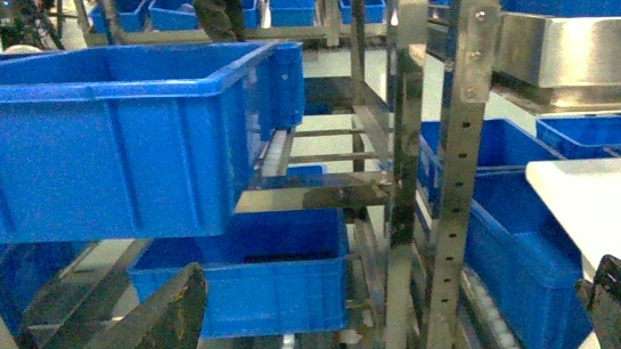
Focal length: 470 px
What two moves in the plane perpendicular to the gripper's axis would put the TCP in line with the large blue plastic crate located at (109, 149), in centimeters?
left by 25.4 cm, then down by 13.6 cm
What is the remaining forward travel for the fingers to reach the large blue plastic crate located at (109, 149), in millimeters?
about 331 mm
